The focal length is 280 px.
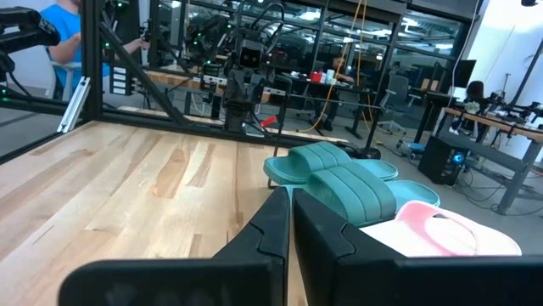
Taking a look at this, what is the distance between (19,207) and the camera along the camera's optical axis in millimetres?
349

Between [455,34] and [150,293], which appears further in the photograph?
[455,34]

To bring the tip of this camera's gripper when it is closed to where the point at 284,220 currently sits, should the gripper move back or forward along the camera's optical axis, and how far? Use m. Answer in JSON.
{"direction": "back", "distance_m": 0.033}

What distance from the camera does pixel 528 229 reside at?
2502 mm

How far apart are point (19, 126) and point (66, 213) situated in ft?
1.259

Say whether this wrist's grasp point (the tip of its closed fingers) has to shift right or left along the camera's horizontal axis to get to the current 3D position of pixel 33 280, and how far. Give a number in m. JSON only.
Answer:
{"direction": "left", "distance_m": 0.235}

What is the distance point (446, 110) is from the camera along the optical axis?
3461 mm

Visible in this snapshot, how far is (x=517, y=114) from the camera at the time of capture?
3.128 m

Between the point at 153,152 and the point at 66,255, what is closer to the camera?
the point at 66,255

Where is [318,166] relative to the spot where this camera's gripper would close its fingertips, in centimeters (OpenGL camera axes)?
(6.8, -0.5, -34.1)

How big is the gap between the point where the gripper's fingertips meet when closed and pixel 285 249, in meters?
0.045

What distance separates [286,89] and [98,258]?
477 mm

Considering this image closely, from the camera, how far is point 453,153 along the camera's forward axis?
3104mm

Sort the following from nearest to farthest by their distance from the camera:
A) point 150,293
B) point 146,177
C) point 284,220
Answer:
point 150,293 < point 284,220 < point 146,177

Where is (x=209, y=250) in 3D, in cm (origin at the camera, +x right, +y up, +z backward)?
(-7.5, -12.2, -34.2)

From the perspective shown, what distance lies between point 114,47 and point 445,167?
11.434 ft

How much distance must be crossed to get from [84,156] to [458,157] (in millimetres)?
3615

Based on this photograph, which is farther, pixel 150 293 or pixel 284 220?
pixel 284 220

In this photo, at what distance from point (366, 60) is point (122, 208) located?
16.122ft

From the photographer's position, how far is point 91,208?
37.5cm

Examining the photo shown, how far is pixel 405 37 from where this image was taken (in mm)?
4578

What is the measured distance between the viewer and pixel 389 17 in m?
4.541

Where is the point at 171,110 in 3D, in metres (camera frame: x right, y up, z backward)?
(-0.259, 0.109, -0.725)

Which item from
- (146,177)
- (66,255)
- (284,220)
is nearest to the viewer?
(284,220)

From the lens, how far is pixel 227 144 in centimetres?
71.1

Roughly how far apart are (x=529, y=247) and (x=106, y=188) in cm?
305.3

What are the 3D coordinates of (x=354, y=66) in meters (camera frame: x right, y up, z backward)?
(1.410, 1.419, -4.616)
